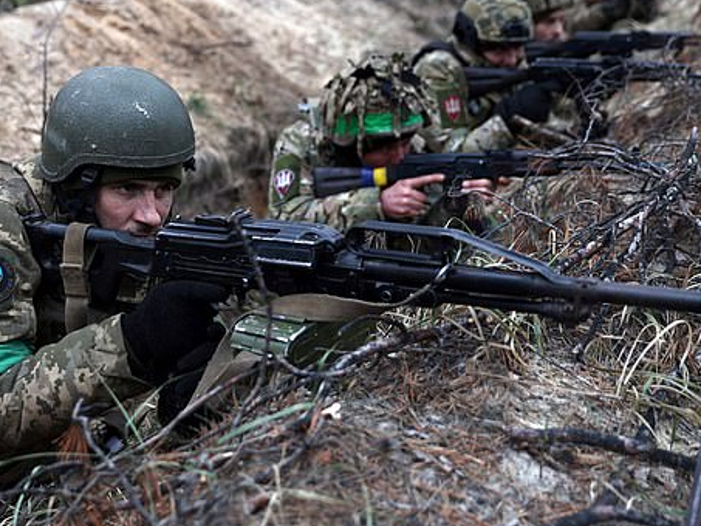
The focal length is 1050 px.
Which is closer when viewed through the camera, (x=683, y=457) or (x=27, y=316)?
(x=683, y=457)

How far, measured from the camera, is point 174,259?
296 cm

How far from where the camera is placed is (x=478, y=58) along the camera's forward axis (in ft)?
25.0

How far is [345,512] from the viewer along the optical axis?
2170 mm

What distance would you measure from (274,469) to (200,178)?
519 centimetres

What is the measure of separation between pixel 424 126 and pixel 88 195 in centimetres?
294

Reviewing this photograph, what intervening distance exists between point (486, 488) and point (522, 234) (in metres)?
1.56

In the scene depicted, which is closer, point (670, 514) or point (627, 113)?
point (670, 514)

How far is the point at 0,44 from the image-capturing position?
7287 millimetres

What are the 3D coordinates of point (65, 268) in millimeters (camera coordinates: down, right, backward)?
(16, -837, -3062)

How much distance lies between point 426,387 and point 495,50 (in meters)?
5.21

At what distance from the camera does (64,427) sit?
293cm

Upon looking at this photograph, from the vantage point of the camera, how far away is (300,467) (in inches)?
91.1

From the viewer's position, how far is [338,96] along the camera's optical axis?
17.4 feet

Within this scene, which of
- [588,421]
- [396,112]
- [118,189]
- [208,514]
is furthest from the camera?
[396,112]

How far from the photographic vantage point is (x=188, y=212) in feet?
23.2

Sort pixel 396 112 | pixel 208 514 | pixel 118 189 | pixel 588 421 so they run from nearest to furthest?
pixel 208 514 → pixel 588 421 → pixel 118 189 → pixel 396 112

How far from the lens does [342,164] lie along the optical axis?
18.6ft

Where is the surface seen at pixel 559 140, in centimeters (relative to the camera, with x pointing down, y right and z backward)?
(-71, 120, -607)

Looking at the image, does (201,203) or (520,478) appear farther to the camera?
(201,203)

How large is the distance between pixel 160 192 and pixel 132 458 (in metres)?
1.14

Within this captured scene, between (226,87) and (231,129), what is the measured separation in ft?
2.23

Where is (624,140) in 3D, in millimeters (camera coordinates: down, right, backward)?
(-704, 1565, -6065)
